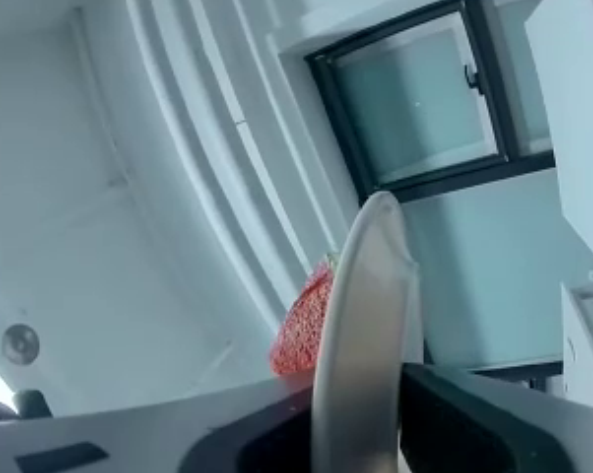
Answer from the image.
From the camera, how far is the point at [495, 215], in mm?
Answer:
Roughly 1423 millimetres from the viewpoint.
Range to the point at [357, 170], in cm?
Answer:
Its depth is about 164.1 centimetres.
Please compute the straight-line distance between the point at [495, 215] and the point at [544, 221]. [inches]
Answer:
Roughly 11.7 inches.
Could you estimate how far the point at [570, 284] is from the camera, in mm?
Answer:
1350 millimetres or so.
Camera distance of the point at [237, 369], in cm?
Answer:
The camera is 242.9 centimetres from the point at [237, 369].
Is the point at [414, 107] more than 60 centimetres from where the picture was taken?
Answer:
Yes.
